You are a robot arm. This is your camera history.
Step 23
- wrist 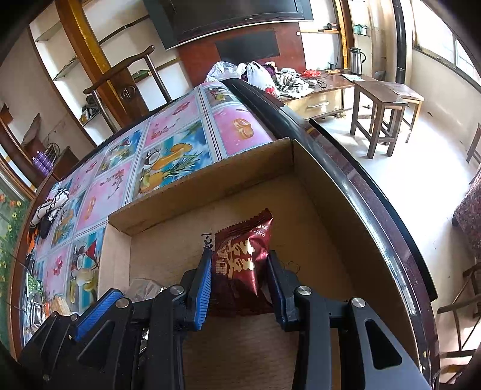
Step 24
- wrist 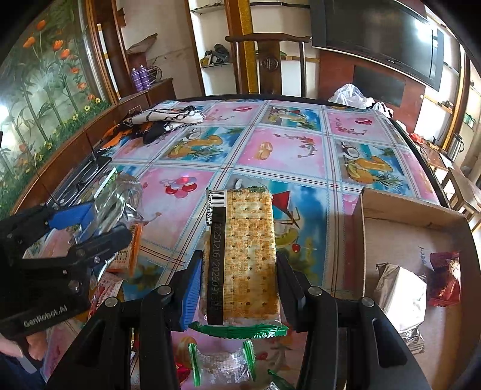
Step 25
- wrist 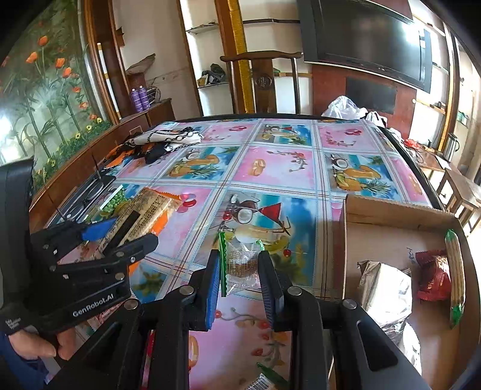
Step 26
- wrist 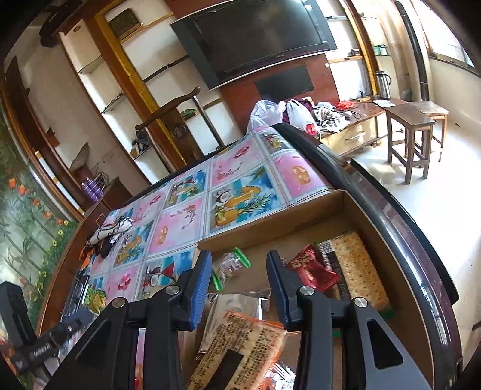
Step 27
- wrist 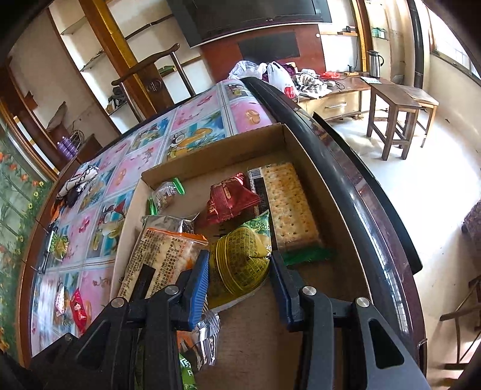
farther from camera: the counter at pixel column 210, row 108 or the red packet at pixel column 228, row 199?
The counter.
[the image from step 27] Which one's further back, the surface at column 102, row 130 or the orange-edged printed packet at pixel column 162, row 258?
The surface at column 102, row 130.
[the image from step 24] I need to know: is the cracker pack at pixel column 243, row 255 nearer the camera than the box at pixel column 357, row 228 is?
Yes.
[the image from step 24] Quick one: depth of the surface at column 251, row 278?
10.1 cm.
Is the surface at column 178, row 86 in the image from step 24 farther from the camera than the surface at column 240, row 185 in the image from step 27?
Yes.
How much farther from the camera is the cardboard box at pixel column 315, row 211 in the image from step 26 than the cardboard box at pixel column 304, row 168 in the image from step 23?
6.2 cm.
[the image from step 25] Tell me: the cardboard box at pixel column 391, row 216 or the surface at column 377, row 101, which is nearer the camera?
The cardboard box at pixel column 391, row 216.
